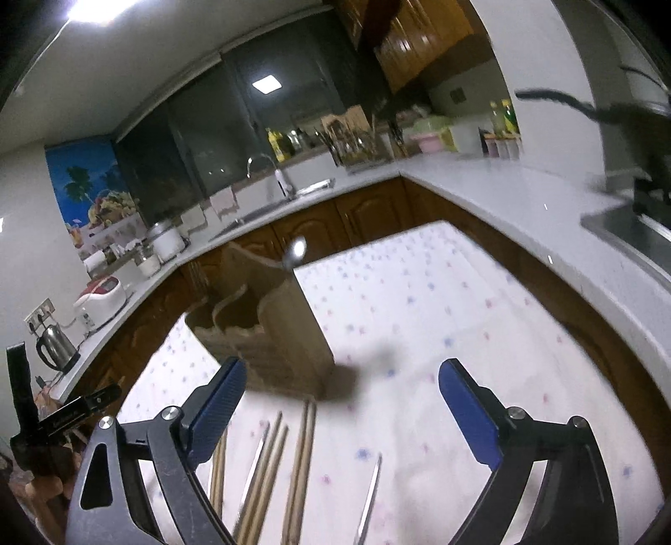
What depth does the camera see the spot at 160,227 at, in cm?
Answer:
Around 150.9 cm
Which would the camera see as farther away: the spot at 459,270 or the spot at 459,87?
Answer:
The spot at 459,87
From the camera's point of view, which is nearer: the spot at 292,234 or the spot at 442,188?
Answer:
The spot at 442,188
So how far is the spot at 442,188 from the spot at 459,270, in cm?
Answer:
Around 35.7 cm
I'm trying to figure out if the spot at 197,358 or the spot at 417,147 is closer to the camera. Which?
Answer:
The spot at 197,358
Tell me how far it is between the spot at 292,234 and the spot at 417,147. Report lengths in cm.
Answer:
Around 96.6 cm
